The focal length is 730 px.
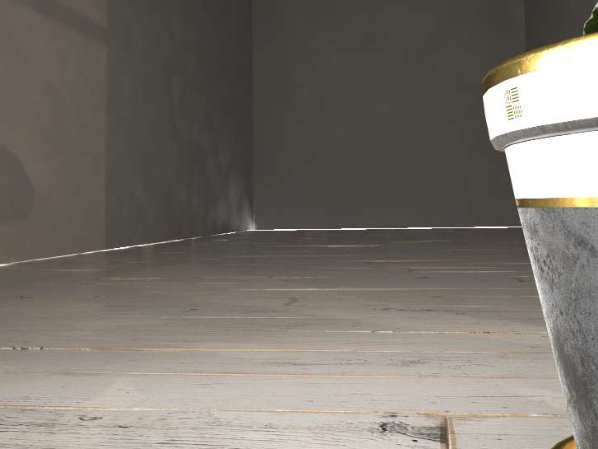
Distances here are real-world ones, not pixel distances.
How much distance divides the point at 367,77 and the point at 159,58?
274 centimetres

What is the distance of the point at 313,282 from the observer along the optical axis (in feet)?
6.75

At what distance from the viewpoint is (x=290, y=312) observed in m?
1.47

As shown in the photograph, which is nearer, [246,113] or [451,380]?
[451,380]

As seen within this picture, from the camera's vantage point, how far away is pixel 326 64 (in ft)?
22.8

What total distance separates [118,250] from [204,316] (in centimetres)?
252

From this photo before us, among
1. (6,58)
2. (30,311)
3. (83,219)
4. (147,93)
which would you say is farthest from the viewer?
(147,93)

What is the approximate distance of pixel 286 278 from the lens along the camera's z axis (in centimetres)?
218

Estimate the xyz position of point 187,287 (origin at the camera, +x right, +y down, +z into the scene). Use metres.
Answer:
(-0.30, 0.16, 2.00)

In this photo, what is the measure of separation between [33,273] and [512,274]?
159cm

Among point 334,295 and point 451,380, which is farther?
point 334,295

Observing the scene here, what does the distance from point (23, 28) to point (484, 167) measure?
465cm

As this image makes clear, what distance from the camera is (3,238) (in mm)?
3001

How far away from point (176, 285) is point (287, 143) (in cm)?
508

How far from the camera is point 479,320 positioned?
1320 mm

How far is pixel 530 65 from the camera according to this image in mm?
399

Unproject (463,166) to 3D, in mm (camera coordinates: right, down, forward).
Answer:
(1545, -537, 6746)

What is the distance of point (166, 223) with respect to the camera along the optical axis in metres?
4.79

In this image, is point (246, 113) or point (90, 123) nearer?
point (90, 123)

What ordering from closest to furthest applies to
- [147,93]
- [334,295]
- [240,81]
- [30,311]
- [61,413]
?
[61,413], [30,311], [334,295], [147,93], [240,81]

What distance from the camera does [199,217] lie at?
546 cm

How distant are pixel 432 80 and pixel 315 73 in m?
1.13

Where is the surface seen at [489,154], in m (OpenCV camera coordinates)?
(1.78, -0.65, 6.70)
